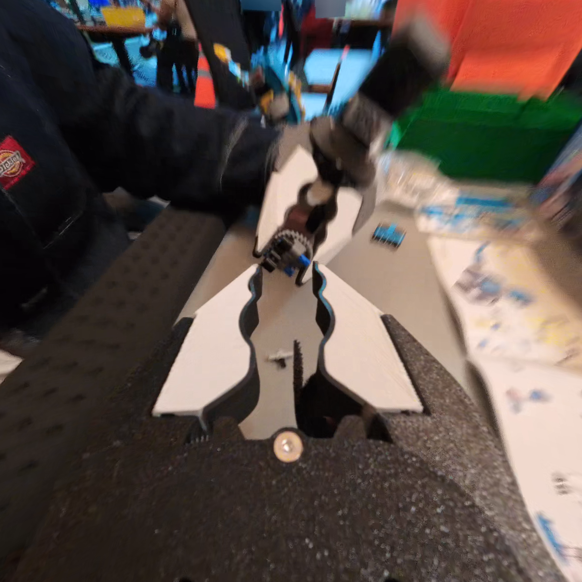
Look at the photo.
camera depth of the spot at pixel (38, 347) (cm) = 21.0
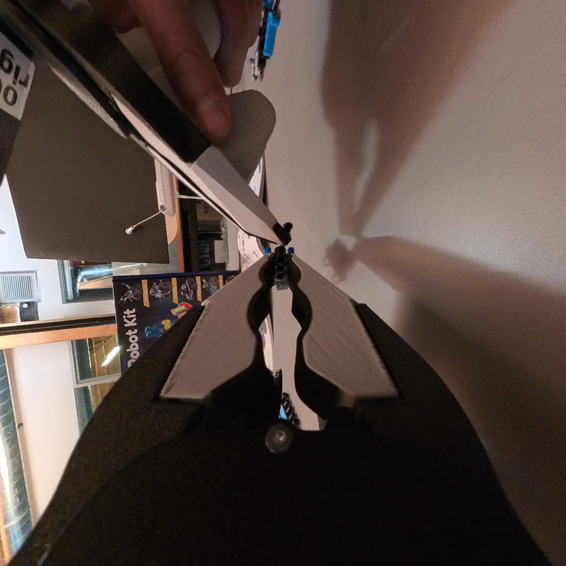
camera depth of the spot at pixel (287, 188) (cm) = 23.8
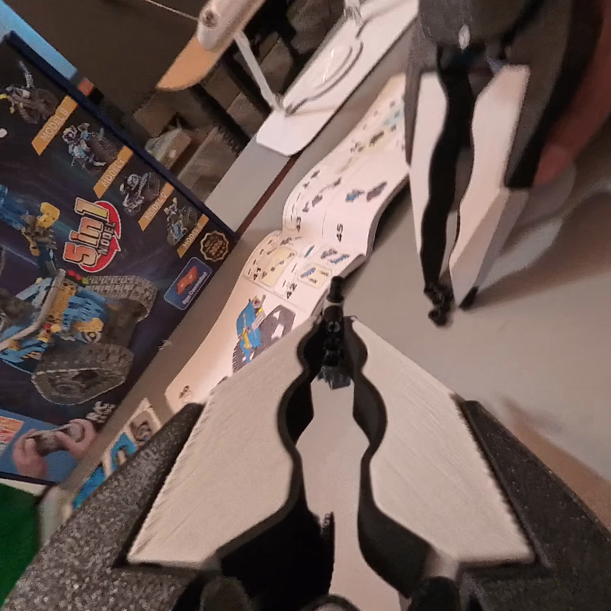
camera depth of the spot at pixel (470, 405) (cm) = 9.0
